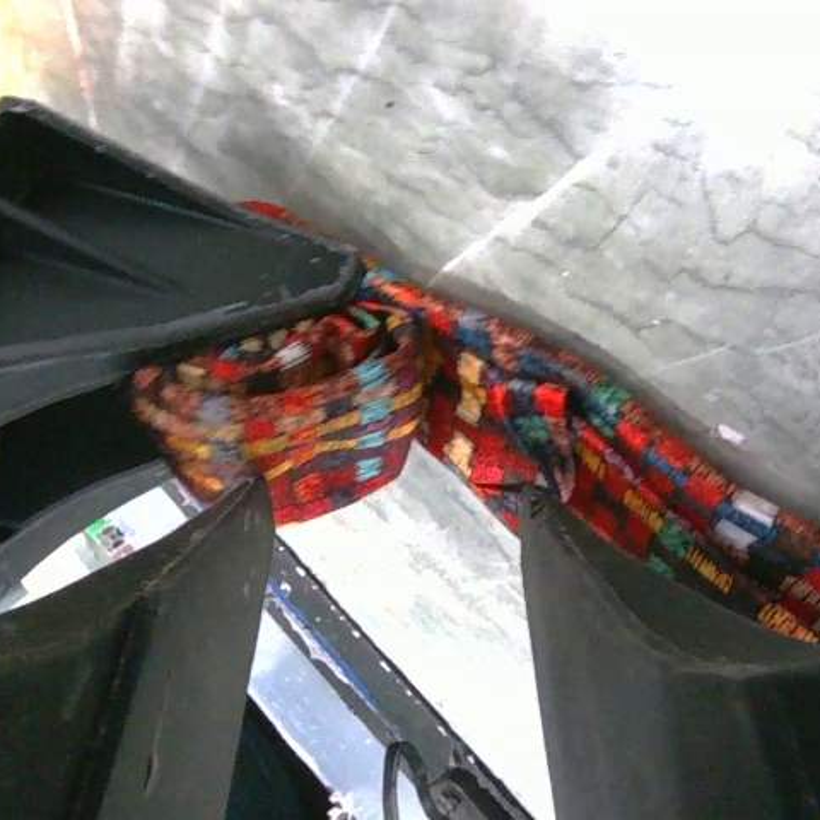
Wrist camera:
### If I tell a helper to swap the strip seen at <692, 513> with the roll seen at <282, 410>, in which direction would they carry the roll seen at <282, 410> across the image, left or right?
right

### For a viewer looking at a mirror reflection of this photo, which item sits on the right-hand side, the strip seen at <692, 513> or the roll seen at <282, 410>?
the roll

